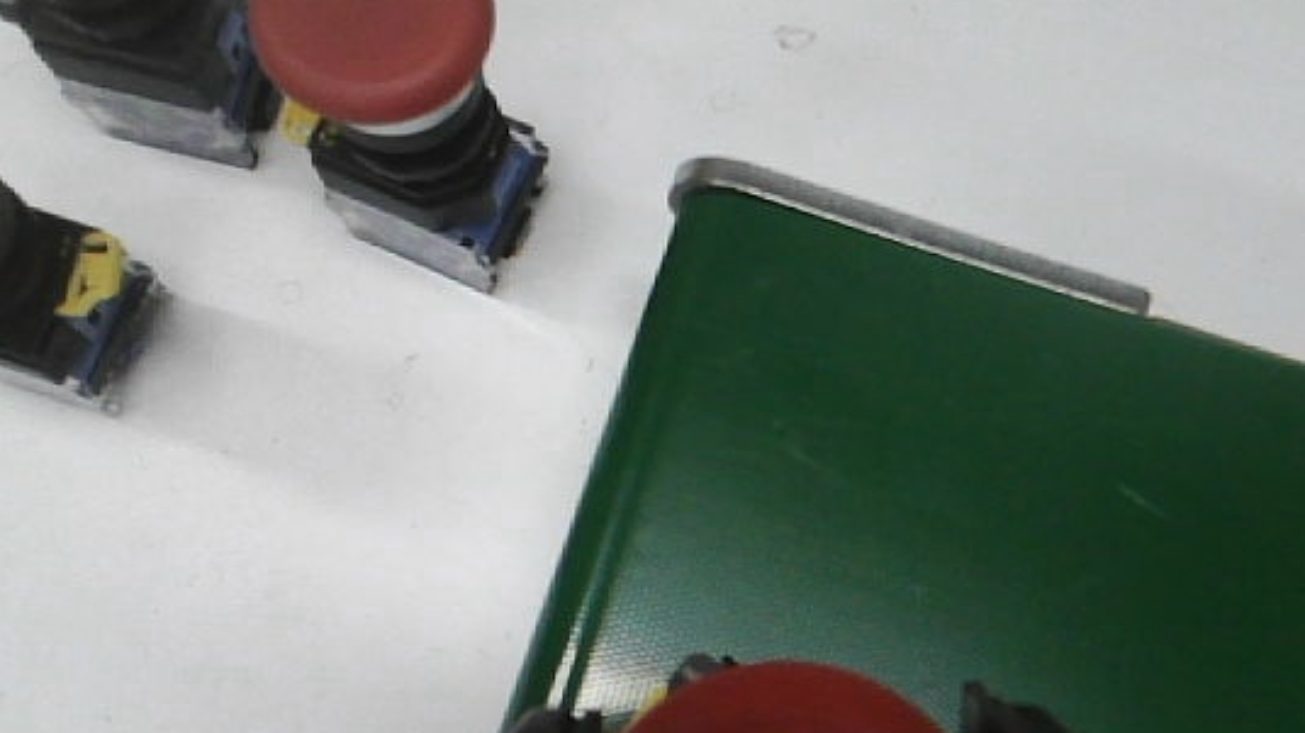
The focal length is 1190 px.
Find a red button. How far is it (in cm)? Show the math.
Position in the image: (371, 54)
Edges: (259, 53), (485, 53)
Size in the image = 485 − 259 = 226 px
True size ≈ 3.6 cm
Distance from the camera = focal length × true size / size in the image = 1190 × 3.6 / 226 = 19.0 cm
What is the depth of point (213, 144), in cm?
25.8
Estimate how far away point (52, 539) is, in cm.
24.6
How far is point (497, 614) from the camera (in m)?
0.250
